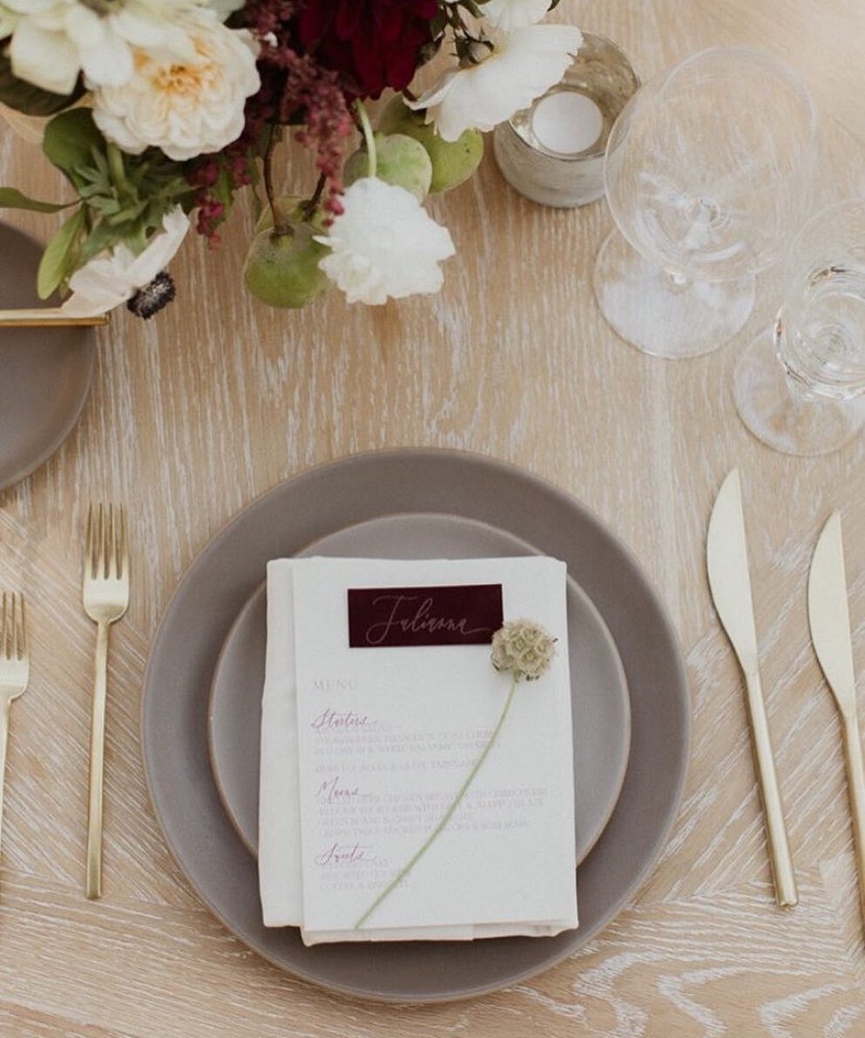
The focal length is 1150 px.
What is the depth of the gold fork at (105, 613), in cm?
74.7
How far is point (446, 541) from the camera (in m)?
0.71
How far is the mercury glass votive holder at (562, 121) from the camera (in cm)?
79.6
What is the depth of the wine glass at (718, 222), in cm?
74.6
